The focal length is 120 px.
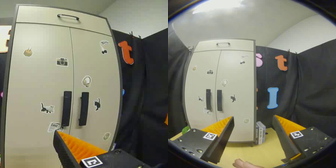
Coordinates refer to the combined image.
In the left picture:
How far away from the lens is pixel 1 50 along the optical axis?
670 mm

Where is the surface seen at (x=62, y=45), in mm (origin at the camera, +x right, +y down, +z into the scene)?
(-78, -180, 467)

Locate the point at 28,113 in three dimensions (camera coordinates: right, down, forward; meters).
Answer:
(-0.193, 0.125, 0.379)

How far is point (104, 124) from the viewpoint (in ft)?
1.743

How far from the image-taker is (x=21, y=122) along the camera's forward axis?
0.366 meters

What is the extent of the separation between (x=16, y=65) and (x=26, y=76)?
61mm

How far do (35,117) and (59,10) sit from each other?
58.6cm

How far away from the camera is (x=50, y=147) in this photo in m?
0.413

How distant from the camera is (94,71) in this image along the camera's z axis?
1.703ft

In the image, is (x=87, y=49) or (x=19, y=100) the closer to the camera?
(x=19, y=100)

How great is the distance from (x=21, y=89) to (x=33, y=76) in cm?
7.2

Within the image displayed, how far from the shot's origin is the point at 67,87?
1.492 ft

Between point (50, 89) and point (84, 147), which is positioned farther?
point (50, 89)

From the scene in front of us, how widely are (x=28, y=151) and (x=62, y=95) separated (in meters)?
0.292

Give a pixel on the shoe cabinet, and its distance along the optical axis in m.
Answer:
(48, 100), 0.417 m

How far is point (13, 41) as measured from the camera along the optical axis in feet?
1.224

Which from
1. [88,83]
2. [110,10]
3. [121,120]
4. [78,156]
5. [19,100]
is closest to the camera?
[78,156]

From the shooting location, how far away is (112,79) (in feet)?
1.855
